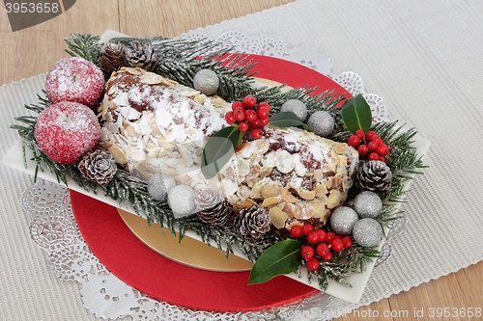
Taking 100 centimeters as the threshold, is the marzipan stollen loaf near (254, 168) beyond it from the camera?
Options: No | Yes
No
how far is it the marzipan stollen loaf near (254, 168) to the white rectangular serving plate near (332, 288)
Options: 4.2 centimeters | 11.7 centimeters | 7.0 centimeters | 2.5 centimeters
11.7 centimeters
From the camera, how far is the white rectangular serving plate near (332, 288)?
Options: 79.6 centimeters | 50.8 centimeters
50.8 centimeters
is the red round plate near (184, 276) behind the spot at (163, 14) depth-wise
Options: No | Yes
No
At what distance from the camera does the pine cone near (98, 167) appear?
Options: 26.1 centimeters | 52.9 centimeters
52.9 centimeters
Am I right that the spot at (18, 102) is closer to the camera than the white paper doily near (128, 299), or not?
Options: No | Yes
No
